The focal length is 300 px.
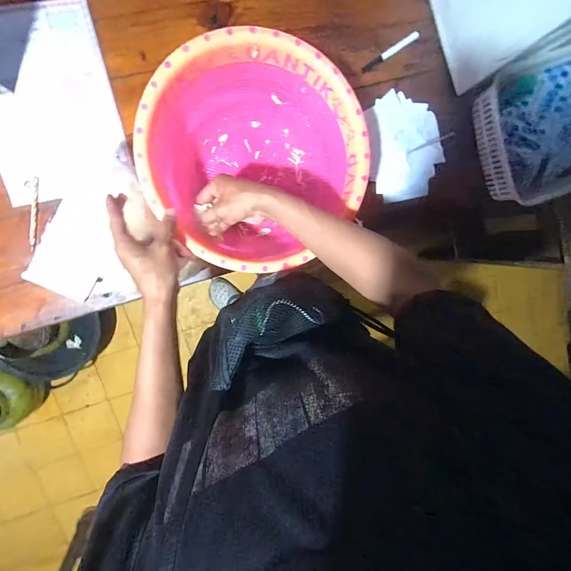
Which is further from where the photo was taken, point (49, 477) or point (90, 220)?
point (49, 477)

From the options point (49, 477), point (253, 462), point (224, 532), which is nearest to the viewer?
point (224, 532)

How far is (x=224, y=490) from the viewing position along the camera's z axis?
8.83 inches

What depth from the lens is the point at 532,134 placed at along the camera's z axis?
0.559 m

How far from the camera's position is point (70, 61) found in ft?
1.641

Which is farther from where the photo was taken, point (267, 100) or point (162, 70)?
point (267, 100)

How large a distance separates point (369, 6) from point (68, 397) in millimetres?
1644

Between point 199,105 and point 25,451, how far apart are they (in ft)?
5.311

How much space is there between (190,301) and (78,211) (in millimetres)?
814

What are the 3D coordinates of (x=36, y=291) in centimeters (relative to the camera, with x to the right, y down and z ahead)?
(-45.1, 1.2, 54.4)

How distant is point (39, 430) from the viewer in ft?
4.187

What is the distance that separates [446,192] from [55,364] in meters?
1.755

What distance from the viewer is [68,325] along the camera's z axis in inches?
44.58

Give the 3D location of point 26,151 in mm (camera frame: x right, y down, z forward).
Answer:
(-433, -223, 501)

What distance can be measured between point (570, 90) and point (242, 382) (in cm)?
78.4

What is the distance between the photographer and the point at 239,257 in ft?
1.661

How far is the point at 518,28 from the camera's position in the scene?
42.9cm

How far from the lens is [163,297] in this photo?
1.227 feet

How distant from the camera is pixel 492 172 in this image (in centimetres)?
60.3

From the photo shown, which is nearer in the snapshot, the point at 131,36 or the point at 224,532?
the point at 224,532

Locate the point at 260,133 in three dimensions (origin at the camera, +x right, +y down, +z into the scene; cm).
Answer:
(-4.6, -28.0, 55.1)

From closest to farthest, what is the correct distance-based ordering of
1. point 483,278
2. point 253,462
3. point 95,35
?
point 253,462 → point 95,35 → point 483,278

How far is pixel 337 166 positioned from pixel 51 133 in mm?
488
